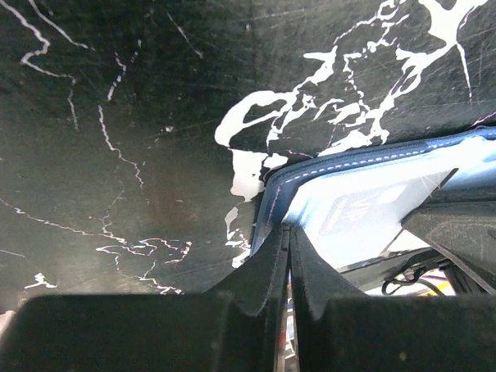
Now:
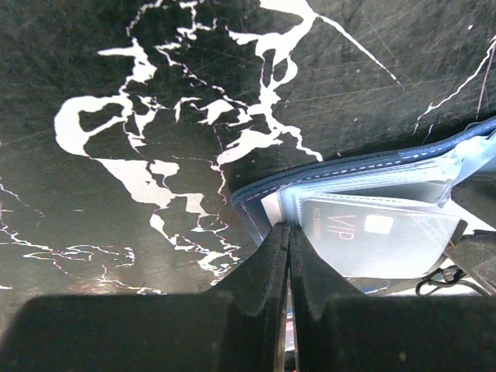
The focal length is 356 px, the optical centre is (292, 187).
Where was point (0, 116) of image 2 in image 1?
[191, 104]
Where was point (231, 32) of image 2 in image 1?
[398, 49]
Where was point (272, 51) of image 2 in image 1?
[413, 67]
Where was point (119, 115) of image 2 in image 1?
[278, 110]
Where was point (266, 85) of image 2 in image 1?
[391, 94]
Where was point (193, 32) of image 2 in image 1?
[375, 46]
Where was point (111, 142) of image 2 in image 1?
[254, 135]
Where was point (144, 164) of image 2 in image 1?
[264, 157]
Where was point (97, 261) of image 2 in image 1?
[153, 257]
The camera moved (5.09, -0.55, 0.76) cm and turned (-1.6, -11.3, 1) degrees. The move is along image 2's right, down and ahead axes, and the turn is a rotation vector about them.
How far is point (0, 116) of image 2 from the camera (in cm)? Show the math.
In image 1: (191, 104)
Lens distortion: too large to triangulate
Depth ~ 6.9 cm
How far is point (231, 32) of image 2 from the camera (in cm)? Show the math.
In image 1: (398, 49)
Lens distortion: small
Without the rotation = (398, 49) rotated by (1.6, 11.3, -1) degrees = (479, 23)
Shift in x = 479 - 231 = 248 px
Pixels from centre = 479 - 292 = 187 px
Depth = (focal length * move right - pixels from centre * move ahead) / shift = (356 * 5.09 - 187 * 0.76) / 248 = (1812.04 - 142.12) / 248 = 1669.92 / 248 = 6.7 cm
